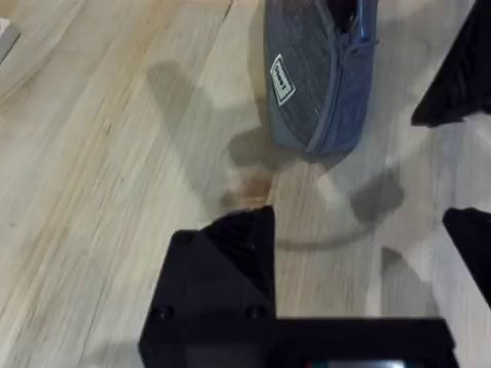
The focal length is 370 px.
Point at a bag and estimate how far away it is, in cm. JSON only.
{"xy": [321, 42], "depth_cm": 26.0}
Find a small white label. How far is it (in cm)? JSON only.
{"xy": [284, 88], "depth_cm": 29.6}
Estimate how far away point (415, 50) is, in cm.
38.6
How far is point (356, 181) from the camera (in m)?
0.318
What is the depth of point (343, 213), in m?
0.305
